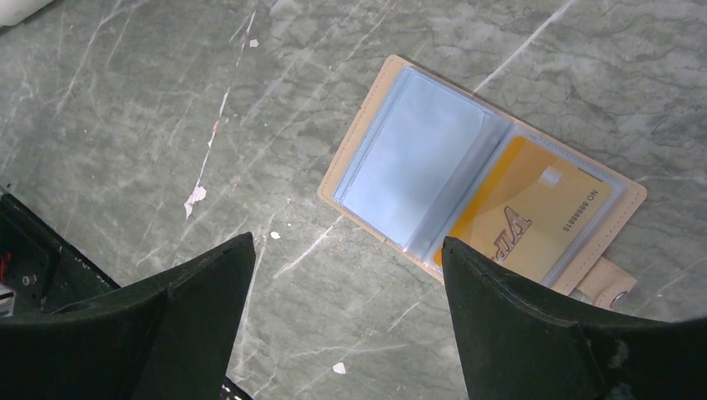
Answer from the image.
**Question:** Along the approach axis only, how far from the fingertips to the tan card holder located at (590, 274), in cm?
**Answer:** 1.2 cm

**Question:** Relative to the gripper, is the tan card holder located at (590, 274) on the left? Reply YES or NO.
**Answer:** NO

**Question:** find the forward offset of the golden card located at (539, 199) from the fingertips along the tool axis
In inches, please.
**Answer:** 1.7 in

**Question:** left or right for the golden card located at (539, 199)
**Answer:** Right

